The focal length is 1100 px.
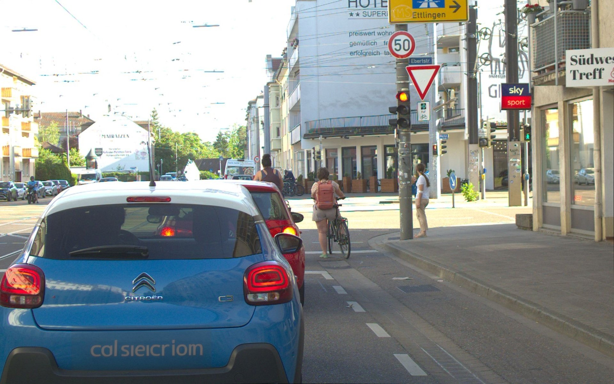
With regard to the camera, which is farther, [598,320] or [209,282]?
[598,320]

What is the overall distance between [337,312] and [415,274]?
4.55 meters

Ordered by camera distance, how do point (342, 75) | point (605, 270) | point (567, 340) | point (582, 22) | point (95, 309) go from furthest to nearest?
point (342, 75), point (582, 22), point (605, 270), point (567, 340), point (95, 309)

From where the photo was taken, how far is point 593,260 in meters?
16.2

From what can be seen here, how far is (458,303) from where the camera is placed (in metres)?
12.8

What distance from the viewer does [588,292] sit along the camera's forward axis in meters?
12.4

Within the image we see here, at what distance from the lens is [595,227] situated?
66.3 ft

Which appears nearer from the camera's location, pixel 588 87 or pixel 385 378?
pixel 385 378

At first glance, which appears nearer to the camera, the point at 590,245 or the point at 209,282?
the point at 209,282

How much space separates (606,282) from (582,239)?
23.7 ft

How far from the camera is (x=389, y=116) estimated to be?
243 ft

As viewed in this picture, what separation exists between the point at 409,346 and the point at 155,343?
4789 mm

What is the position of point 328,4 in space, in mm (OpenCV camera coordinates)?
(1580, -12294, 73776)

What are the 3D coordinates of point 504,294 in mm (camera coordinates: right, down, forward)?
(2322, 1224, 12747)

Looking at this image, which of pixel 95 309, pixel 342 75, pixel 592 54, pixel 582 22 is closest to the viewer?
pixel 95 309

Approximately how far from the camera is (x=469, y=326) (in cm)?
1103

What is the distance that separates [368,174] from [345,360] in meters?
59.0

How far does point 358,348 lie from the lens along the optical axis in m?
9.71

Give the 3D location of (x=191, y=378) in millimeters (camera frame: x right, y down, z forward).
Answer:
(-576, 957, 5560)

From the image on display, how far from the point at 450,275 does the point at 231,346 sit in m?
10.6

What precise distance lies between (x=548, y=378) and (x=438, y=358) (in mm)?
1360

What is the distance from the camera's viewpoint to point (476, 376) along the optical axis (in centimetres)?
844

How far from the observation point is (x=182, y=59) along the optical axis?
1538 inches
